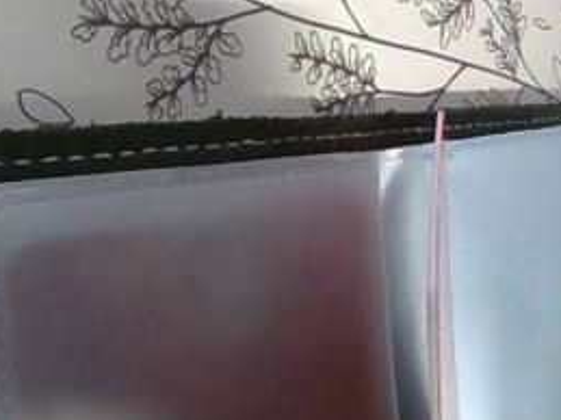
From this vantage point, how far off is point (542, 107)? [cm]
17.6cm
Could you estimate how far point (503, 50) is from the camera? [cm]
17.3cm
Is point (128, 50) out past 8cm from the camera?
yes
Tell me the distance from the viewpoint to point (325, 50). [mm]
140mm
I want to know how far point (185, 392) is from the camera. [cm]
10.8cm
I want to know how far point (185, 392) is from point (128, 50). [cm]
4.1cm
